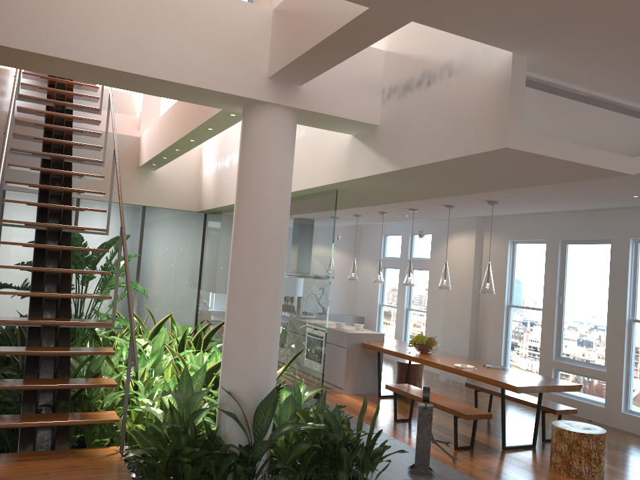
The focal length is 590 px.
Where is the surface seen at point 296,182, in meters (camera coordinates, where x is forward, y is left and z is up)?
(4.77, 0.19, 0.46)

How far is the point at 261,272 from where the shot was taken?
336 centimetres

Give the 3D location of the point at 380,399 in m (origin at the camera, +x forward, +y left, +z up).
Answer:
(7.90, -0.81, -2.12)

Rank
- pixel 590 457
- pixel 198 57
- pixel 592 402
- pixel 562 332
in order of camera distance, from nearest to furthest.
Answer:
pixel 198 57
pixel 590 457
pixel 592 402
pixel 562 332

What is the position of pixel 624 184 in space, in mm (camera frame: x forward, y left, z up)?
(4758, -2460, 448)

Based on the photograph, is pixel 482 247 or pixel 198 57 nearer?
pixel 198 57

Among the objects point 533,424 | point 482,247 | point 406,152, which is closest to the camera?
point 406,152

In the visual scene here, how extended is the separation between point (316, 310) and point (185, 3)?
239 centimetres

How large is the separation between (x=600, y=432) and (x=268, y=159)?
13.1 ft

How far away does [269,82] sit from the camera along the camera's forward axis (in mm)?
3372

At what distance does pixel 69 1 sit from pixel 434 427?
18.1 ft

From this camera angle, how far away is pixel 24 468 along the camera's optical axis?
9.92 feet

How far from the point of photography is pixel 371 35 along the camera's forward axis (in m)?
2.64

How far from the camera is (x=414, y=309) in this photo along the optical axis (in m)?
11.2

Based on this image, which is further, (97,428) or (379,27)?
(97,428)

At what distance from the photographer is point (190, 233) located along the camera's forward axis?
758 centimetres

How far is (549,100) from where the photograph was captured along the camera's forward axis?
2987mm

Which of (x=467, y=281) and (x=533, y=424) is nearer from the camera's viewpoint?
(x=533, y=424)

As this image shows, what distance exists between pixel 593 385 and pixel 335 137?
217 inches

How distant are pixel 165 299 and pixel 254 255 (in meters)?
4.40

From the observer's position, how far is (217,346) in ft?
20.2

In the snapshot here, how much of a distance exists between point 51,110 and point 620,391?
23.9 ft

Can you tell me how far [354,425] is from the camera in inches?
197
